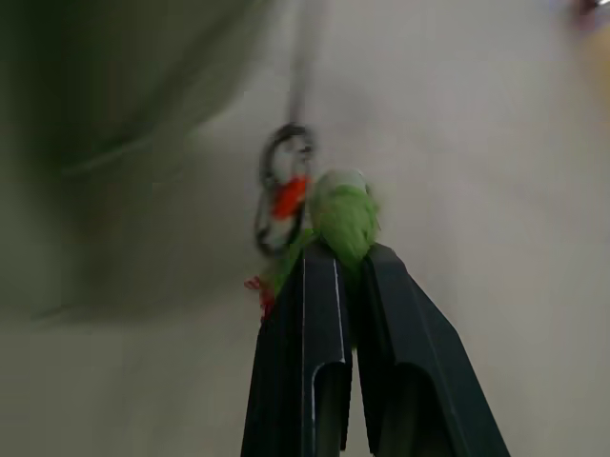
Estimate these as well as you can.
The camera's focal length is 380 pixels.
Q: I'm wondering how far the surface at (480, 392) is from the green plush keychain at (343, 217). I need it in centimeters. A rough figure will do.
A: Roughly 4 cm
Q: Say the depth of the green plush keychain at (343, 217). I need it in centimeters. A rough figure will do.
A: Roughly 8 cm
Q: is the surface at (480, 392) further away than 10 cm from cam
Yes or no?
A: No
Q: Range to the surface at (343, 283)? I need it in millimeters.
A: Roughly 80 mm
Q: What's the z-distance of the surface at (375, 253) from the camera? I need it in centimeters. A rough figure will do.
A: Roughly 8 cm
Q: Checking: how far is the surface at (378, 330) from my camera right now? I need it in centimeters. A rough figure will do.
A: Roughly 6 cm
